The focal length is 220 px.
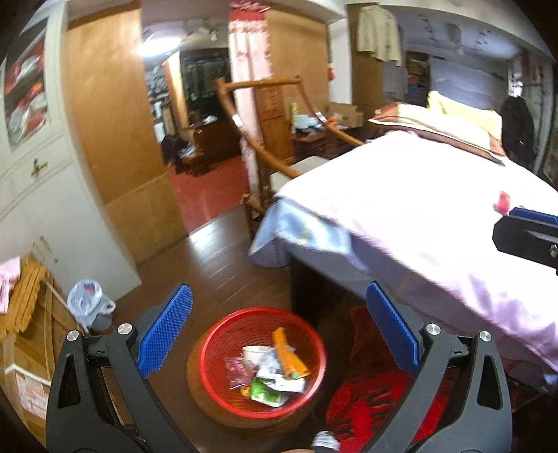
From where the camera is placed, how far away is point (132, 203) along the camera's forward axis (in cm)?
121.3

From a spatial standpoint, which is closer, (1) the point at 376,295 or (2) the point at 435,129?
(1) the point at 376,295

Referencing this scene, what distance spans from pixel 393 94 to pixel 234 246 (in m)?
2.636

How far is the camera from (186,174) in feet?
9.527

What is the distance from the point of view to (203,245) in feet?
4.686

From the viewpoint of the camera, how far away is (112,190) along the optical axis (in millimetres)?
1076

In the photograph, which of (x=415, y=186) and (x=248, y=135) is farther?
(x=248, y=135)

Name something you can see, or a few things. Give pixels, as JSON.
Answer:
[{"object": "red floor mat", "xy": [377, 400]}, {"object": "tied plastic bag", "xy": [87, 303]}]

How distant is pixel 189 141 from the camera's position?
3123 mm

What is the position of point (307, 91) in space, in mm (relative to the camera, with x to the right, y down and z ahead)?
(299, -1438, 2021)

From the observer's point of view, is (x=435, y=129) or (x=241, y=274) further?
(x=241, y=274)

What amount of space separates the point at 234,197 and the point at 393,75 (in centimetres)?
248.5

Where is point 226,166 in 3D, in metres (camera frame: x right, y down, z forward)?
(-0.771, -0.809, 2.945)

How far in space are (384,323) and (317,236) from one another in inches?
6.77

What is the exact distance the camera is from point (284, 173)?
0.709 meters

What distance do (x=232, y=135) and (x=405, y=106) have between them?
297.2cm

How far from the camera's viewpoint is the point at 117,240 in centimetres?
101.1

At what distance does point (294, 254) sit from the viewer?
36.5 cm
